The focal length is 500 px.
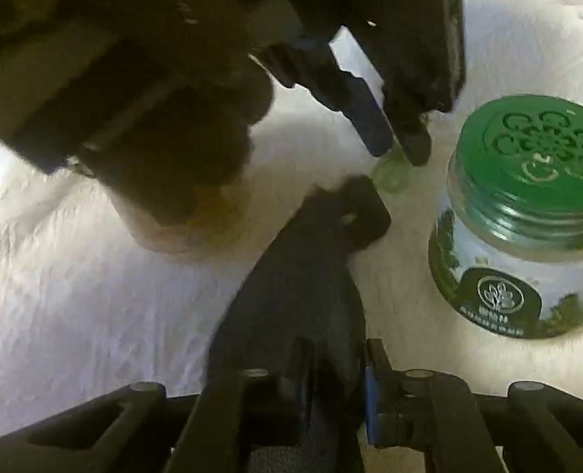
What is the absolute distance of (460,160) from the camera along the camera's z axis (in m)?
0.166

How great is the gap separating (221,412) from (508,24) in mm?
282

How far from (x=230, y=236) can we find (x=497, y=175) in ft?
0.487

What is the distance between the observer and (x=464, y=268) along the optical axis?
18.0 cm

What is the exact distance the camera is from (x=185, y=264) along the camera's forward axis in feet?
0.832

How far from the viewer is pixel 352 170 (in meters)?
0.282

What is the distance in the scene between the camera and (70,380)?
22.1cm

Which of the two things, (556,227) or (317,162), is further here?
(317,162)

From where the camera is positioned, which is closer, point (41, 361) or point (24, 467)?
point (24, 467)

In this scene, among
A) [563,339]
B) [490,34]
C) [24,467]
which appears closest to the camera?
[24,467]

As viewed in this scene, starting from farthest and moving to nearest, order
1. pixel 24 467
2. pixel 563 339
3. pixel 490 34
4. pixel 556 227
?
1. pixel 490 34
2. pixel 563 339
3. pixel 556 227
4. pixel 24 467

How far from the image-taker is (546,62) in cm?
25.8

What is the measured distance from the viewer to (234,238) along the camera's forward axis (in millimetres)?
263

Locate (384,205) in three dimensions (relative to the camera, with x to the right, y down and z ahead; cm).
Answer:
(4.7, -1.6, 24.9)

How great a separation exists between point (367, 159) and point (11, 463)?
254 mm

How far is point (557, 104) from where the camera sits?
0.169 meters

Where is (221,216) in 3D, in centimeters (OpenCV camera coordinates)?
(-3.7, -1.0, 26.6)

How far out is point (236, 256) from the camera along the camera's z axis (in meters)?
0.255

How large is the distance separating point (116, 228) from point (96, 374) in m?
0.087

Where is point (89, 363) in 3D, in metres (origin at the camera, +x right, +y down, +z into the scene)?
(-0.098, 0.061, 0.224)

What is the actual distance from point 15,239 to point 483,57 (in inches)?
11.99

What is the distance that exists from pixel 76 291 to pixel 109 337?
3.5 cm
